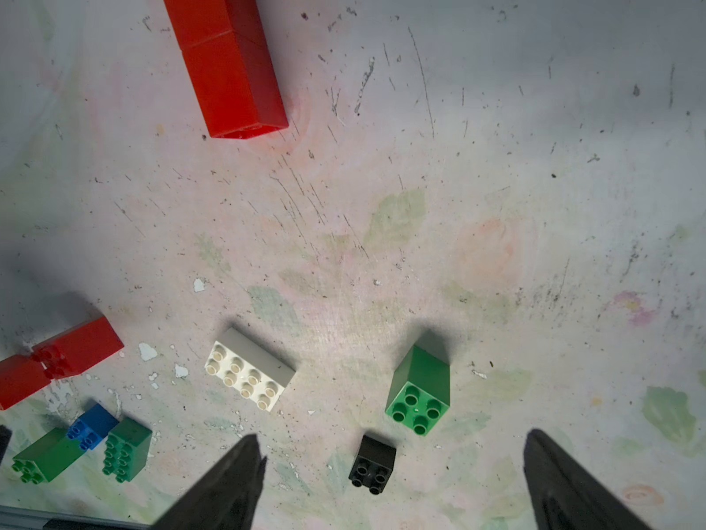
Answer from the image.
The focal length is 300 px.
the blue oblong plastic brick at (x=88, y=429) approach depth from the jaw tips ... 14 centimetres
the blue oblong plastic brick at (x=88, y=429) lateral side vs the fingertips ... left
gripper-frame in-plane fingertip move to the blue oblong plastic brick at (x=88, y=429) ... left 31 centimetres and down 18 centimetres
